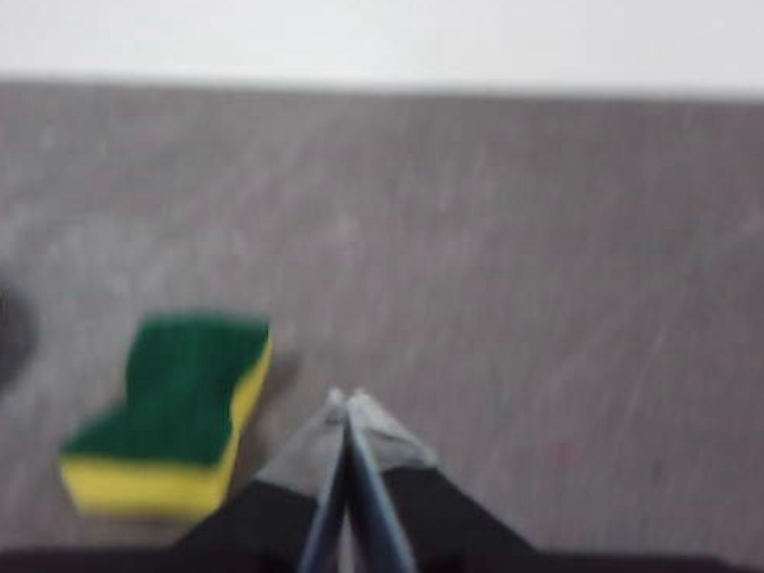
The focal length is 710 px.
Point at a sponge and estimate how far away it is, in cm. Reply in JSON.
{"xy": [156, 456], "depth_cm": 27.5}
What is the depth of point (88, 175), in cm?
61.0
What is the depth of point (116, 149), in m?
0.660
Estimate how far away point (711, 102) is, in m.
0.687
